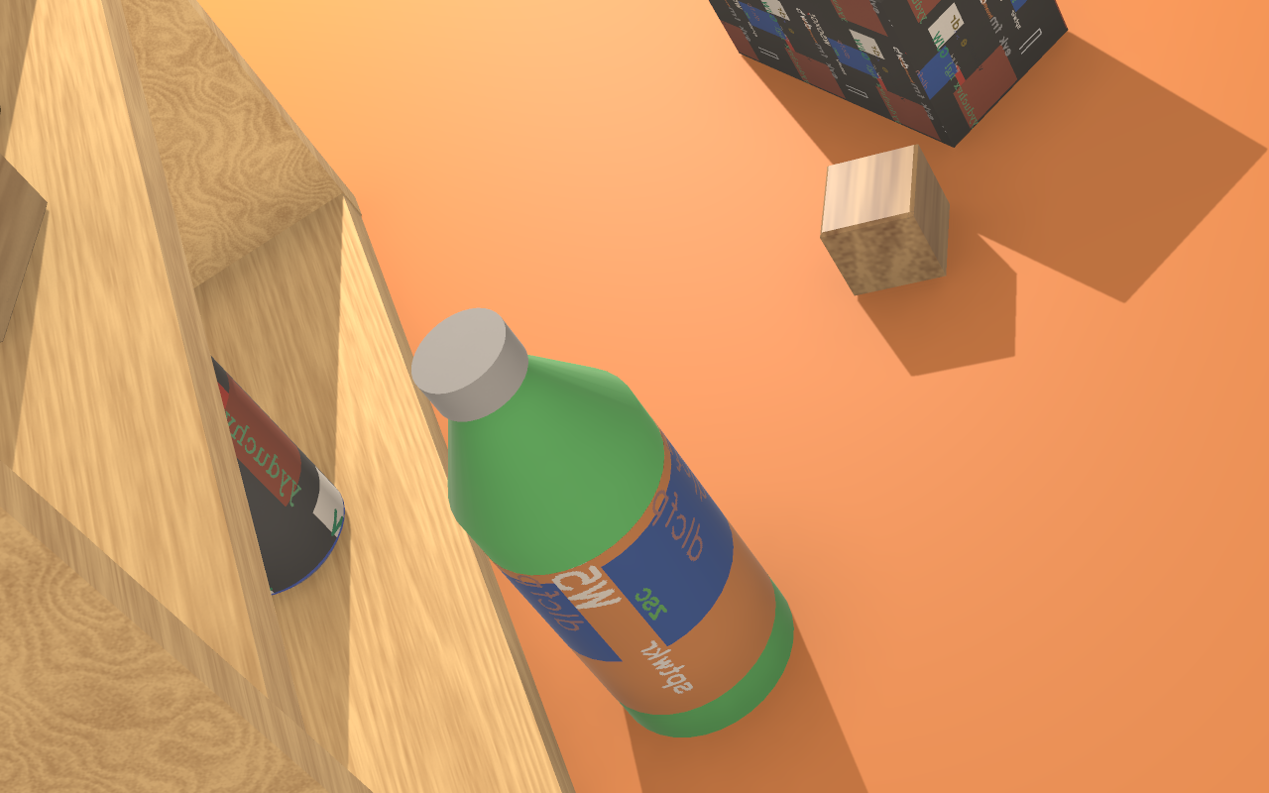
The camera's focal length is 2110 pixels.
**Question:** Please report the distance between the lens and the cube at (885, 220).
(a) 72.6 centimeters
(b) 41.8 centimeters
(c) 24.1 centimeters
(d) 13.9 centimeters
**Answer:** a

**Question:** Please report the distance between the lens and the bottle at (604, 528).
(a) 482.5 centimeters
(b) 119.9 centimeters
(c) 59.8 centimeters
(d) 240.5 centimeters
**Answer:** c

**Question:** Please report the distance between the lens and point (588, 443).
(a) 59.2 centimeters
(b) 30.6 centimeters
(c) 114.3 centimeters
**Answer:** a

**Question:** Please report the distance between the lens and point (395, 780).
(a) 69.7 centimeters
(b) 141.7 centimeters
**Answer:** a

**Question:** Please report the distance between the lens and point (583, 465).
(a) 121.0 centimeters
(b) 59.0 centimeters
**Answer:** b

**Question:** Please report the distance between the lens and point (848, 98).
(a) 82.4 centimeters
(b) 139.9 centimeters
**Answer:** a

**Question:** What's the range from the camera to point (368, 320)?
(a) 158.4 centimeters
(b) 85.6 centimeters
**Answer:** b

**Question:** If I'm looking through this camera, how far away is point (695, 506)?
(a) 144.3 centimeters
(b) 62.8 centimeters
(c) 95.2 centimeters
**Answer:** b

